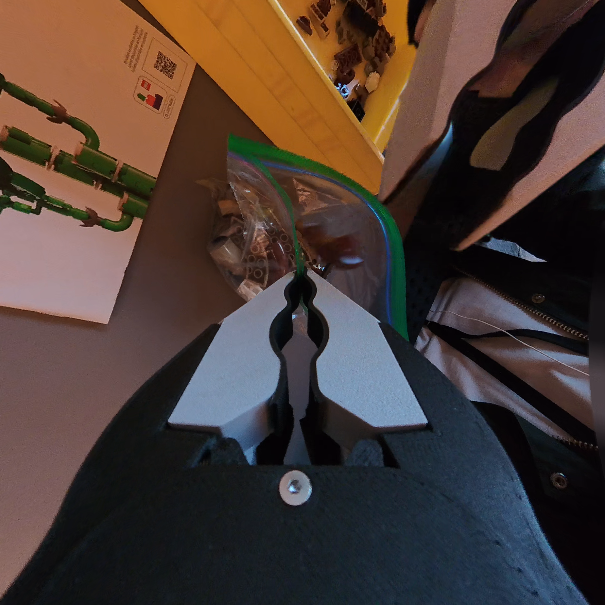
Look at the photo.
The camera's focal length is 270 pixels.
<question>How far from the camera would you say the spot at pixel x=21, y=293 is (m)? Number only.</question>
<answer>0.164</answer>
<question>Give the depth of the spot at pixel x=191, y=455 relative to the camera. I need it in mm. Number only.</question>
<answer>60</answer>
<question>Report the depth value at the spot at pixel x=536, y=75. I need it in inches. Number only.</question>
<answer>4.4</answer>
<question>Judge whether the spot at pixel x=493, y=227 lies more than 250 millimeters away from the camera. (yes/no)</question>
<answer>no</answer>
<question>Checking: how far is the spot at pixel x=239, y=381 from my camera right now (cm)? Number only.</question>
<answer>7.6</answer>
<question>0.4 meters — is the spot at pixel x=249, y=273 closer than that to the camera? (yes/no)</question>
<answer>yes</answer>
